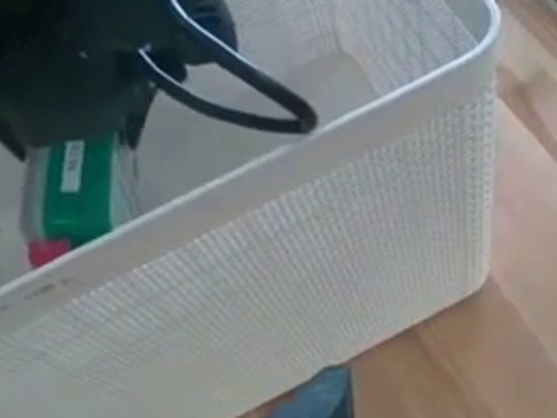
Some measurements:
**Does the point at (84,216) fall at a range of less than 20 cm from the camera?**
No

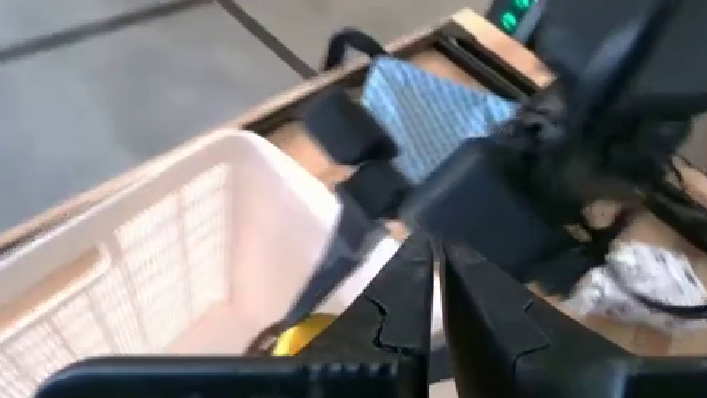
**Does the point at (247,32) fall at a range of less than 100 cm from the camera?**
No

